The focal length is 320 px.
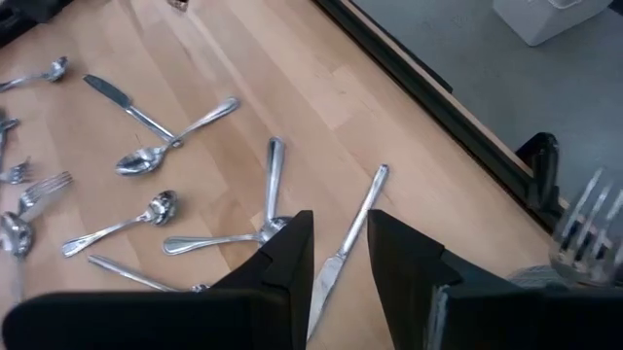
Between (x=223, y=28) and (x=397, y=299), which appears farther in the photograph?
(x=223, y=28)

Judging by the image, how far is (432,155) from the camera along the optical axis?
356 mm

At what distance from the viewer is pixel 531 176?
12.22 inches

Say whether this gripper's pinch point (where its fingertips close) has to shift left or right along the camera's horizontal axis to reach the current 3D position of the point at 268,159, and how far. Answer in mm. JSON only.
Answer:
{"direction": "left", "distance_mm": 62}

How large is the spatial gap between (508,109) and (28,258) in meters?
1.46

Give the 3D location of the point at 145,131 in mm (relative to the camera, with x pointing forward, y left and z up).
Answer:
(440, 230, 57)

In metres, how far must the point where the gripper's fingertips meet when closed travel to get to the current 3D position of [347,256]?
0.24

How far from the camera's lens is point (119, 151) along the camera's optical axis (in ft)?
1.44

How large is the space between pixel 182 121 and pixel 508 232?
16.33 inches

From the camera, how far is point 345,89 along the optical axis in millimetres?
403

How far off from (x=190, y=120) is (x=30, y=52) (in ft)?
1.19

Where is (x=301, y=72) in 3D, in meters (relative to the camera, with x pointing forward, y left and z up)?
(0.424, 0.012, 0.135)

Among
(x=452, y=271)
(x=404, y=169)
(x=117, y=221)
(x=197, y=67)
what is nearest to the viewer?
(x=452, y=271)

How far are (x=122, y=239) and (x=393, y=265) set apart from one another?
1.341 ft

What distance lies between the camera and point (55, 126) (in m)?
0.47

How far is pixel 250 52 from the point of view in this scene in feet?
1.48

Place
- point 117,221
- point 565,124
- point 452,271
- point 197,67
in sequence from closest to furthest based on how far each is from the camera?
point 452,271 < point 117,221 < point 197,67 < point 565,124

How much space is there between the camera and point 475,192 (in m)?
0.34

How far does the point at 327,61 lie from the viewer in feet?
1.38

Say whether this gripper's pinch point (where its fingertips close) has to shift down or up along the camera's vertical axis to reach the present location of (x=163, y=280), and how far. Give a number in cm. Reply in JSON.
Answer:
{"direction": "down", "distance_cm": 10.7}

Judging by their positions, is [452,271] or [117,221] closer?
[452,271]

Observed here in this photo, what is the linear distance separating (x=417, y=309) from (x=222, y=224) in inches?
13.12

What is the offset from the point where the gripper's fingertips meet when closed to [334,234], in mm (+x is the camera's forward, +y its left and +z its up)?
(239, -16, -49)

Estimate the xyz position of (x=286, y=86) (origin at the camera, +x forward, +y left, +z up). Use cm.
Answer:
(42.1, 3.1, 11.5)

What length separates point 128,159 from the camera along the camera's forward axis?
40.7cm

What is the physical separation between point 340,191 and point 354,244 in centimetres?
6.2

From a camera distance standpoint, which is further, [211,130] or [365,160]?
[211,130]
